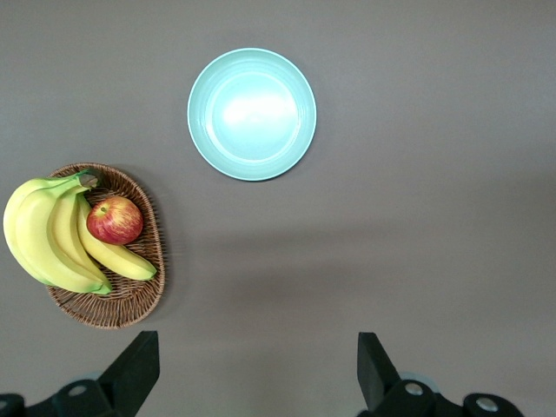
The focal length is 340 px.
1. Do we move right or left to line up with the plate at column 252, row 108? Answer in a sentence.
To reach the plate at column 252, row 108, the hand has to go left.
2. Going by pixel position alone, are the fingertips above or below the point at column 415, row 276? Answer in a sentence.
In the photo, the fingertips are below the point at column 415, row 276.
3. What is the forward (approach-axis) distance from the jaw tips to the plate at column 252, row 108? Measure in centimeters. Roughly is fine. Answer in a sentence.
Moving straight along its axis, the tool tip reaches the level of the plate at column 252, row 108 after 39 cm.
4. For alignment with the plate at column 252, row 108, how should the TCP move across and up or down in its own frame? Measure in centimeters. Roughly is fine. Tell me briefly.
It's 4 cm left and 19 cm up.
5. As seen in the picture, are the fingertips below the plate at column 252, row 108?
Yes.
